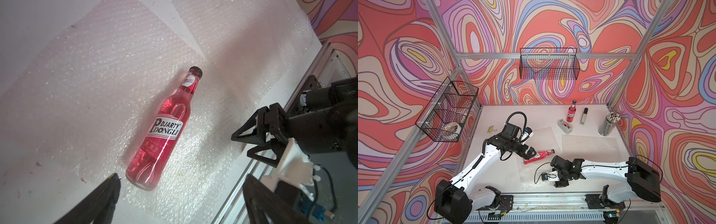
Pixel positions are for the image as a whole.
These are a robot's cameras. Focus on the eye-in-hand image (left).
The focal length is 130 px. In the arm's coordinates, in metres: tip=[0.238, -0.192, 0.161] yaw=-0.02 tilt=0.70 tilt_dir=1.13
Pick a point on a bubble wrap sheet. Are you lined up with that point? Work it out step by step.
Bubble wrap sheet: at (97, 78)
Spot straight below the gripper: (158, 156)
Gap right in the image ≈ -0.101 m
Gap up in the image ≈ 0.121 m
Image right, in the arm's axes = (cos(yaw), sin(yaw)) = (cos(-0.02), sin(-0.02)) = (1.000, -0.020)
Image up, in the arm's axes = (-sin(yaw), cos(yaw)) = (0.020, 1.000)
Move = gap right * image right + gap up * image up = -0.101 * (1.000, -0.020) + 0.121 * (0.020, 1.000) = (-0.099, 0.123) m
Target = tip + move = (0.238, -0.192) + (-0.099, 0.123) = (0.139, -0.069) m
Distance to move = sqrt((-0.099)^2 + 0.123^2) = 0.158 m
Lined up (within 0.02 m)? 0.158 >= 0.02, so no
